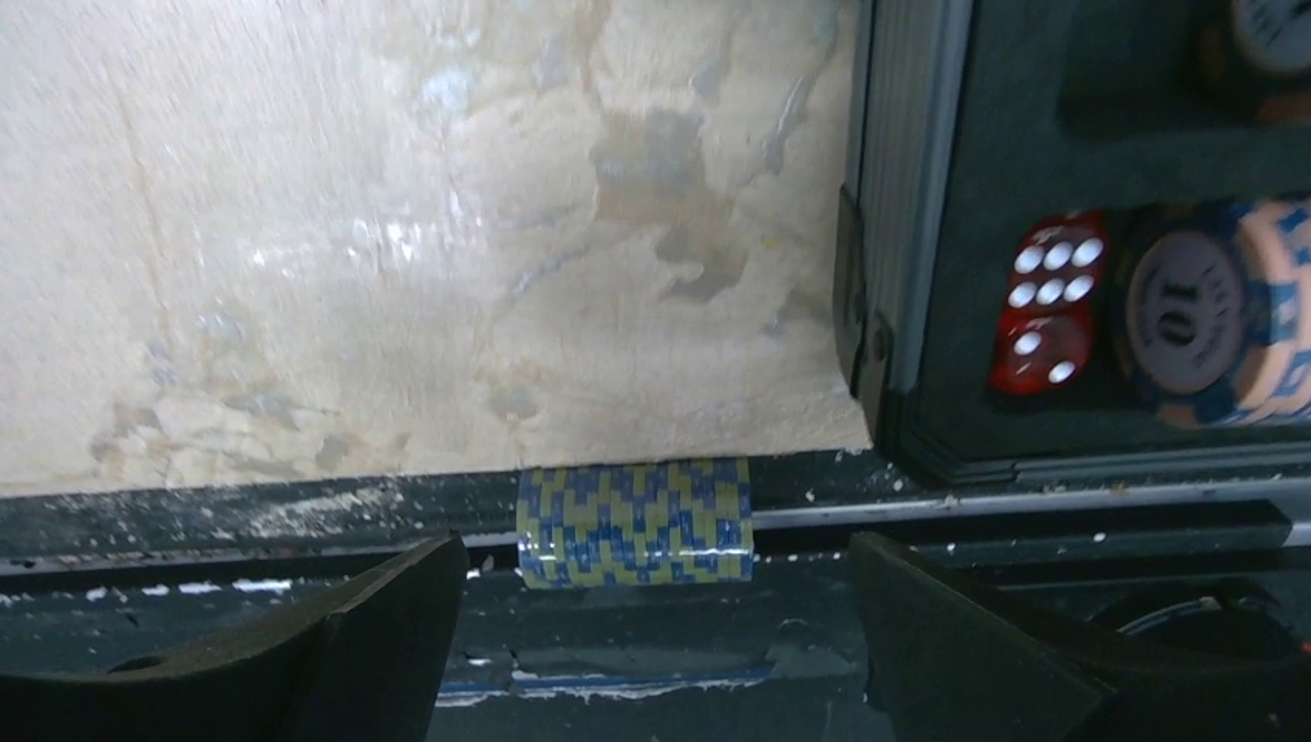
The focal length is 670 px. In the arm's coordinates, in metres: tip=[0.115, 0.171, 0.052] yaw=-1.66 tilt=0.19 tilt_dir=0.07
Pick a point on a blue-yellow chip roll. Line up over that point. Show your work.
Blue-yellow chip roll: at (634, 521)
Going straight down, the gripper lands at: (662, 417)
Offset right in the picture ≈ -0.008 m
Offset up in the picture ≈ -0.026 m
Picture right, in the arm's axes = (cos(yaw), sin(yaw)) = (cos(-1.66), sin(-1.66)) = (-0.089, -0.996)
Picture up, in the arm's axes = (-sin(yaw), cos(yaw)) = (0.996, -0.089)
Move = offset right × picture right + offset up × picture up = -0.008 × (-0.089, -0.996) + (-0.026) × (0.996, -0.089) = (-0.025, 0.010) m
Target = tip + move = (0.115, 0.171) + (-0.025, 0.010) = (0.090, 0.181) m
Distance to move = √((-0.025)² + 0.010²) = 0.027 m
Already lined up (within 0.02 m)? 0.027 ≥ 0.02, so no
